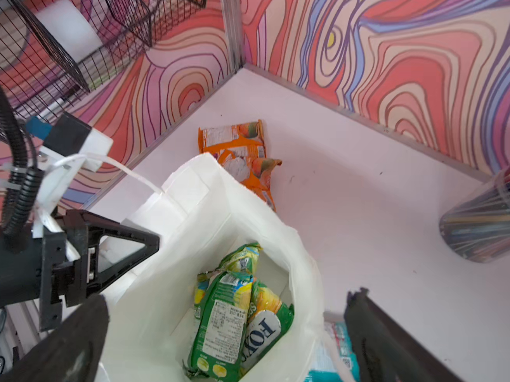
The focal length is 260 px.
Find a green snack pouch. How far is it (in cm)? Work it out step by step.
Position in the image: (222, 301)
Edges: (198, 325), (244, 332)
Size in the image = sqrt((244 - 198)**2 + (332 - 325)**2) = 47 px
True size ~ 5.6 cm
Depth = focal length * true size / size in the image = 260 * 5.6 / 47 = 31.0 cm
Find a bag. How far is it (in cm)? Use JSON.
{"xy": [204, 215], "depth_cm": 29.7}
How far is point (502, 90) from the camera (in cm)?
41.3
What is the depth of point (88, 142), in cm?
21.6
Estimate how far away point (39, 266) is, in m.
0.194
